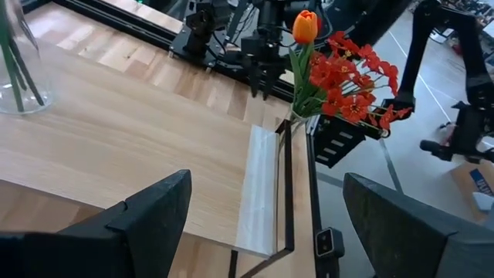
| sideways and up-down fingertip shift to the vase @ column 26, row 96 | 24.6 centimeters left / 1.0 centimeters up. |
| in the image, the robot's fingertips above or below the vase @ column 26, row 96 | Below. |
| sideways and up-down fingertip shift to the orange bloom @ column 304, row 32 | 6.9 centimeters right / 8.0 centimeters up. |
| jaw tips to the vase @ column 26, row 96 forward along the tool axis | 16.5 centimeters. |
